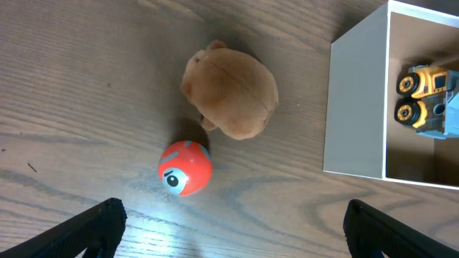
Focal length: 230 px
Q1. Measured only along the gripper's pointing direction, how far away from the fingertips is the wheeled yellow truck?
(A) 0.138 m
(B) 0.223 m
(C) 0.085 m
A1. (B) 0.223 m

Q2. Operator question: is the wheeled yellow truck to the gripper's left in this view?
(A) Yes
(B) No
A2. (B) No

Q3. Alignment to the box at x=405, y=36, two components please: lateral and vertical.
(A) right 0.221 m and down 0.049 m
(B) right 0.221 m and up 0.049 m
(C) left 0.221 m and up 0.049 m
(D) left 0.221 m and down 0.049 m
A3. (B) right 0.221 m and up 0.049 m

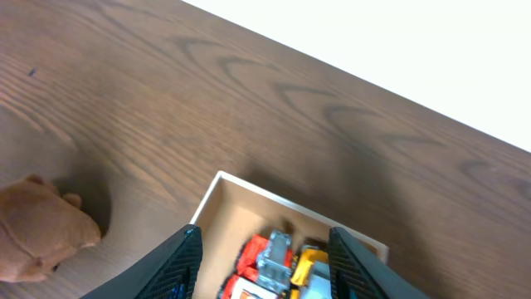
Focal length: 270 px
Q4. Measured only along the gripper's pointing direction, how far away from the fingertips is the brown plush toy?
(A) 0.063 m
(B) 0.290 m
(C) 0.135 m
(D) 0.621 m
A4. (C) 0.135 m

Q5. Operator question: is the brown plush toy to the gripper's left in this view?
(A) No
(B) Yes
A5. (B) Yes

